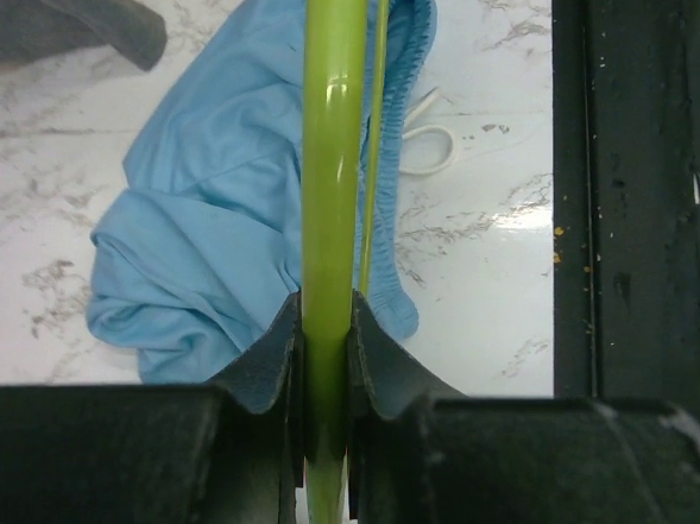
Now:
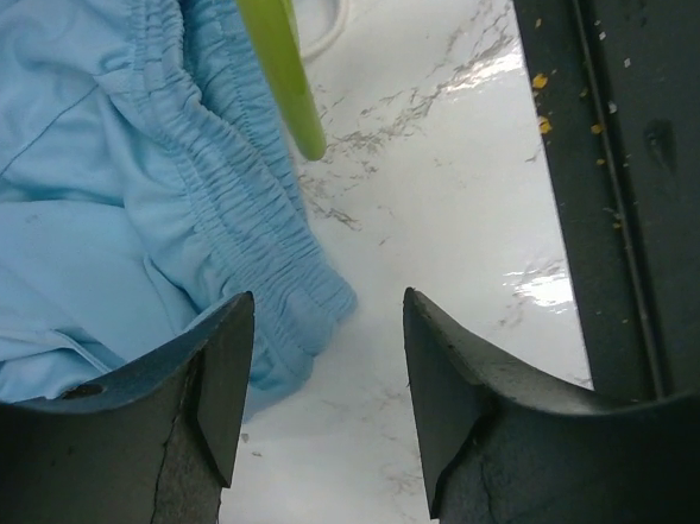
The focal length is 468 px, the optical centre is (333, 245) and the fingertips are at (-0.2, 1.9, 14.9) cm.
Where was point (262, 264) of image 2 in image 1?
[366, 287]
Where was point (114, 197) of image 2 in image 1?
[268, 219]
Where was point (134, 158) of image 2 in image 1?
[300, 200]
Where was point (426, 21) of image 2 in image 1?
[500, 176]
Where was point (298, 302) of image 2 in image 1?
[386, 315]
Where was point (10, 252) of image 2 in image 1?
[195, 232]
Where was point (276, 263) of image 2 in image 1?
[374, 289]
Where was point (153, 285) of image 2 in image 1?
[285, 283]
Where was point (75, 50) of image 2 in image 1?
[288, 127]
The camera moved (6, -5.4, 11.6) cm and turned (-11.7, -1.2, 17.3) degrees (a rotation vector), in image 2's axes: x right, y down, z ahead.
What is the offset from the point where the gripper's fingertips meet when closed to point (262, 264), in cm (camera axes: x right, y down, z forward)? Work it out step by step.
Match in image 1: (366, 287)
Lens distortion: small
Without the rotation = (366, 287) rotated by (11.7, 1.2, -17.3) degrees = (373, 179)
Disparity in x = 373 − 262 = 111 px
Pixels from centre = 373 − 333 = 40 px
Depth = (focal length × move right − pixels from centre × move ahead) ÷ disparity = (468 × 6 − 40 × 11.6) ÷ 111 = (2808 − 464) ÷ 111 = 2344 ÷ 111 = 21.1 cm
Right of the camera = (x − centre x) × depth ÷ focal length = (262 − 333) × 21.1 ÷ 468 = -3.2 cm
Down from the camera = (y − centre y) × depth ÷ focal length = (264 − 245) × 21.1 ÷ 468 = 0.9 cm
Offset = (right, down, depth) − fingertips = (-3.2, 0.9, 21.1) − (-0.2, 1.9, 14.9) = (-3.0, -1.0, 6.2) cm
Would closing now pinch that exact spot? no
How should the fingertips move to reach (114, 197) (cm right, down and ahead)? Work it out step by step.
Match in image 1: (268, 219)
Lens distortion: small
Without the rotation = (268, 219) rotated by (11.7, 1.2, -17.3) degrees = (257, 142)
Disparity in x = 257 − 114 = 143 px
Pixels from centre = 257 − 333 = -76 px
Depth = (focal length × move right − pixels from centre × move ahead) ÷ disparity = (468 × 6 − (-76) × 11.6) ÷ 143 = (2808 − (-881.6)) ÷ 143 = 3689.6 ÷ 143 = 25.8 cm
Right of the camera = (x − centre x) × depth ÷ focal length = (114 − 333) × 25.8 ÷ 468 = -12.1 cm
Down from the camera = (y − centre y) × depth ÷ focal length = (197 − 245) × 25.8 ÷ 468 = -2.6 cm
Offset = (right, down, depth) − fingertips = (-12.1, -2.6, 25.8) − (-0.2, 1.9, 14.9) = (-11.9, -4.5, 10.9) cm
Would closing now pinch that exact spot? no
